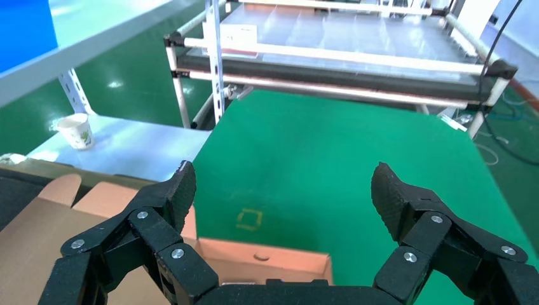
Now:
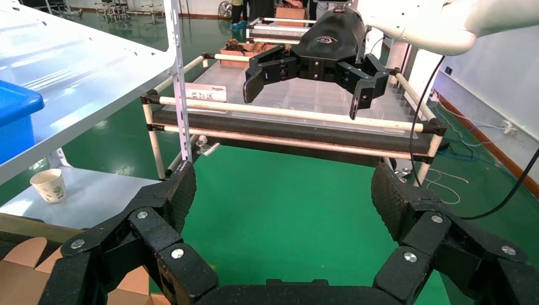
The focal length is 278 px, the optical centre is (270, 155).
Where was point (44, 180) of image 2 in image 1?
[70, 125]
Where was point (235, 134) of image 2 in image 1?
[267, 80]
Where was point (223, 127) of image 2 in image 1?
[254, 72]
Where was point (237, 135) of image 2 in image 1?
[269, 81]
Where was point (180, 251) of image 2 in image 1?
on the gripper
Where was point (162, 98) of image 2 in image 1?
[187, 40]
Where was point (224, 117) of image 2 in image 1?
[254, 63]
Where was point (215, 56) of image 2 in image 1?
[239, 0]
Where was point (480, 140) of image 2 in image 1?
[525, 97]
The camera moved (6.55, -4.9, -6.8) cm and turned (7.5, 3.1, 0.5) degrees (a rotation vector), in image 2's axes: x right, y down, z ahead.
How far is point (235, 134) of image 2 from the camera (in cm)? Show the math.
In image 1: (267, 80)
Lens distortion: small
With the camera's turn undone = (267, 80) rotated by (-7.5, -3.1, -0.5) degrees = (252, 118)
Parallax in x = 252 - 235 = 17 px
Pixels from centre = 252 - 270 = -18 px
Depth = (focal length × move right - pixels from centre × move ahead) / parallax = (278 × 6.55 - (-18) × (-6.8)) / 17 = (1820.9 - 122.4) / 17 = 1698.5 / 17 = 99.9 cm
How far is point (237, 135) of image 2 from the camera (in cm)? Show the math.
In image 1: (269, 81)
Lens distortion: small
With the camera's turn undone = (269, 81) rotated by (-7.5, -3.1, -0.5) degrees = (254, 119)
Parallax in x = 254 - 237 = 17 px
Pixels from centre = 254 - 270 = -16 px
Depth = (focal length × move right - pixels from centre × move ahead) / parallax = (278 × 6.55 - (-16) × (-6.8)) / 17 = (1820.9 - 108.8) / 17 = 1712.1 / 17 = 100.7 cm
